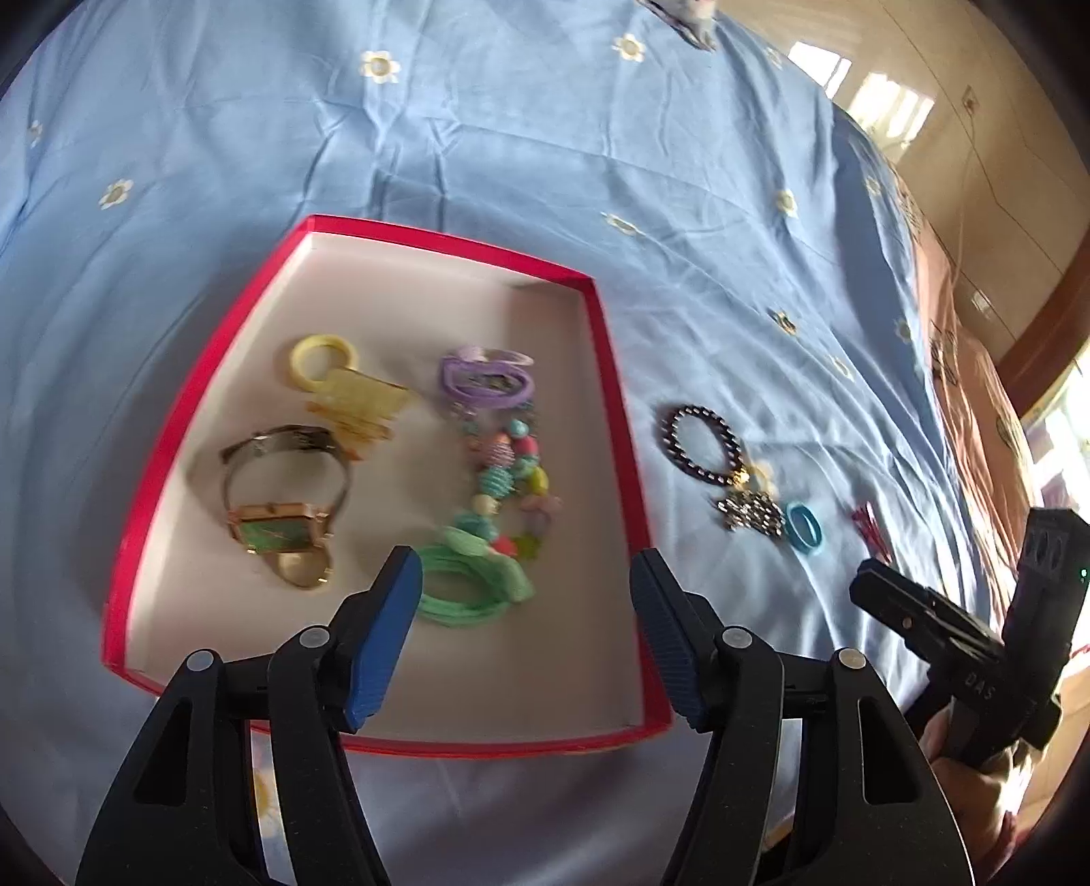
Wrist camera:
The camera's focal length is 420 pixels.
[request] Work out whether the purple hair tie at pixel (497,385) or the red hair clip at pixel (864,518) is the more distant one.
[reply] It's the red hair clip.
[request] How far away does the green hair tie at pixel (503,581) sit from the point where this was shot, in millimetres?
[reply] I'd say 161 millimeters.
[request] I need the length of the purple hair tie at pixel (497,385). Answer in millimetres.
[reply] Approximately 49 millimeters.
